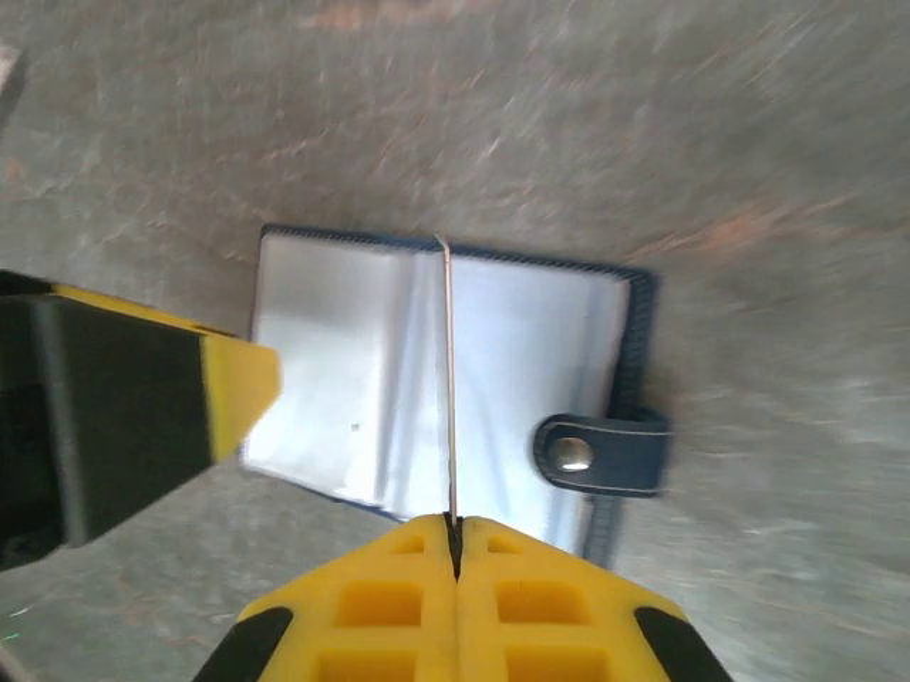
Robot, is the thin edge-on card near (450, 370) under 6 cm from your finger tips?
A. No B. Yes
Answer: A
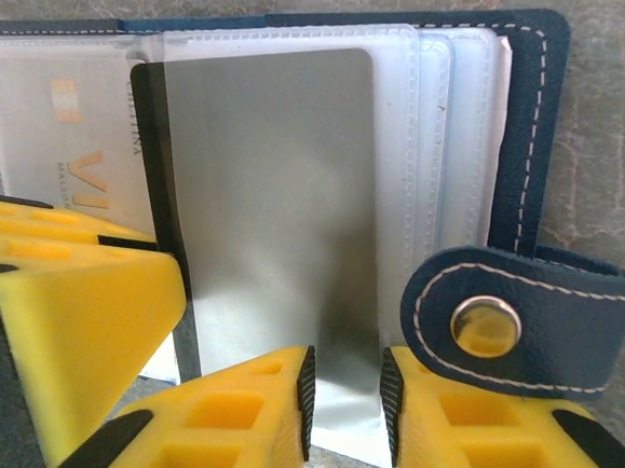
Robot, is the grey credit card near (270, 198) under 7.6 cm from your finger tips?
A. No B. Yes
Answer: B
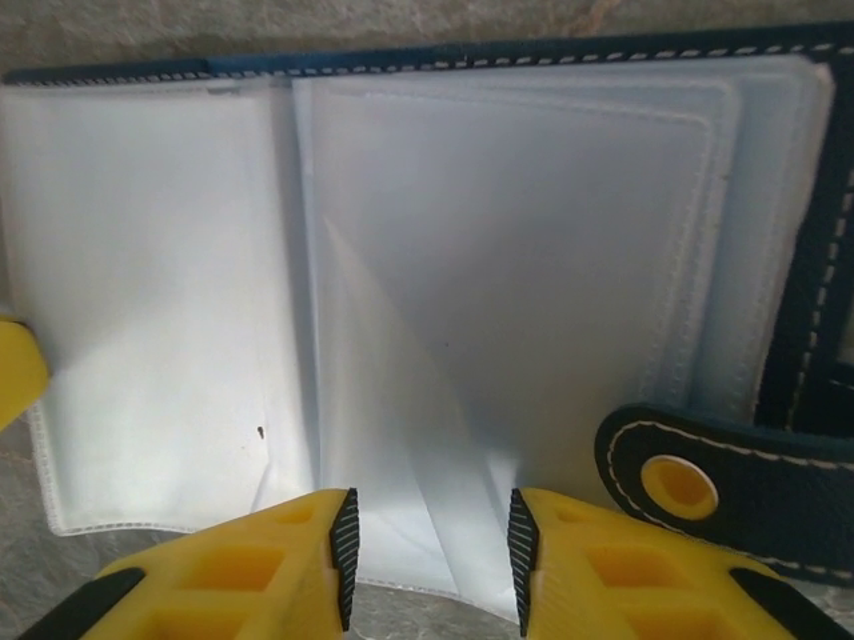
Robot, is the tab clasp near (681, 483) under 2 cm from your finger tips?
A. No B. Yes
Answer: A
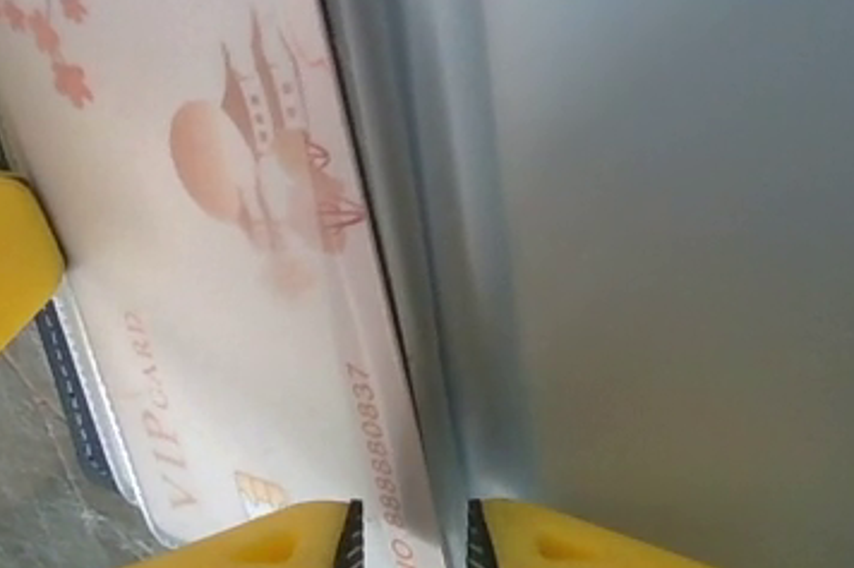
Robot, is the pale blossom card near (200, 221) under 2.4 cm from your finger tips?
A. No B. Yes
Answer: A
